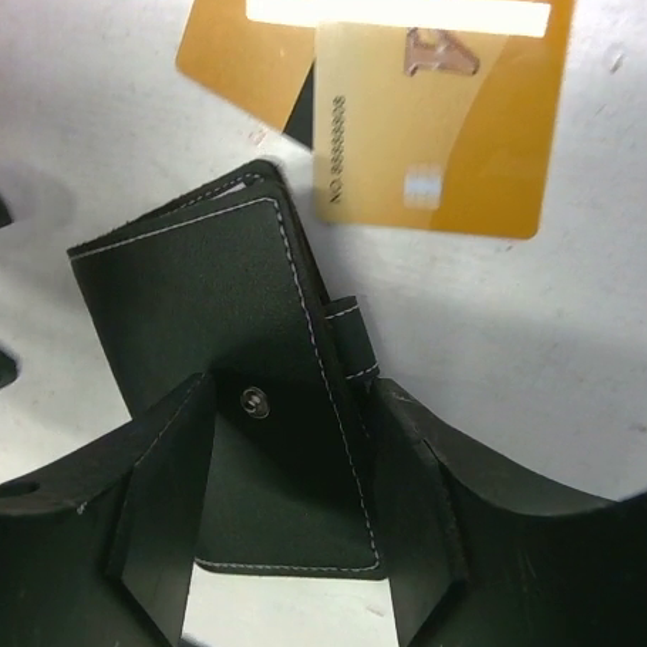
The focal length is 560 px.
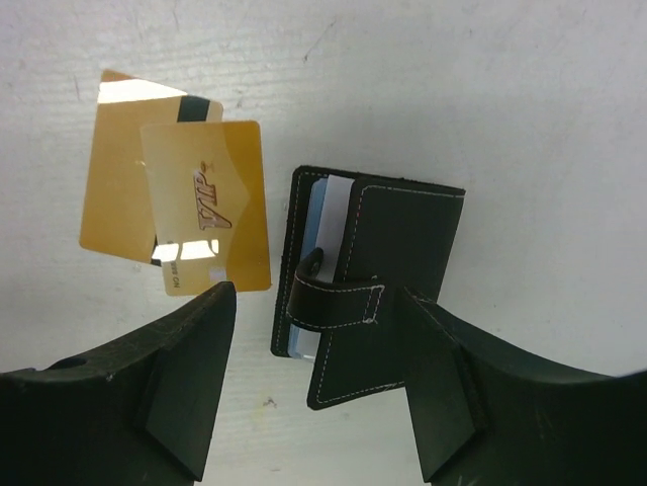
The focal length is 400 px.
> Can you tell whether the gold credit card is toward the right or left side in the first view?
Right
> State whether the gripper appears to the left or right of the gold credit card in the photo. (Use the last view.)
Right
